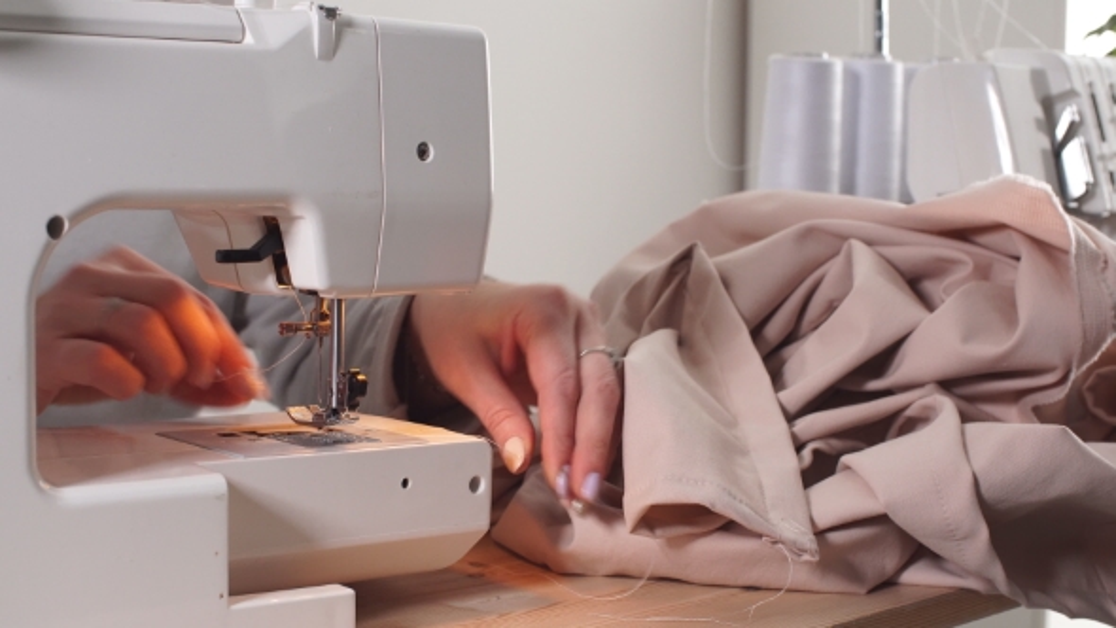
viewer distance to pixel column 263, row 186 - 808 millimeters
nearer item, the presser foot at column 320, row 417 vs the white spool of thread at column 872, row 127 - the presser foot
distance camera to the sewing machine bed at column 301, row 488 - 813 millimeters
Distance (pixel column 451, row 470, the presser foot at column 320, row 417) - 66 millimeters
